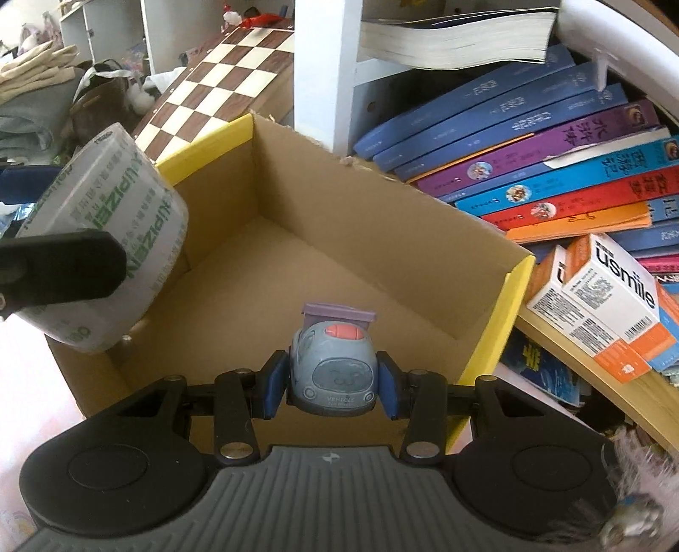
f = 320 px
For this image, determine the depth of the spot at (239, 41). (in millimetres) 260mm.
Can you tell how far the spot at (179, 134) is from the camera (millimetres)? 247mm.
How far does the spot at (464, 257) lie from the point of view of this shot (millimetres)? 191mm.
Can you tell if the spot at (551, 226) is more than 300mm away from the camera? No.
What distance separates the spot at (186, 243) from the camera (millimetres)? 252mm.
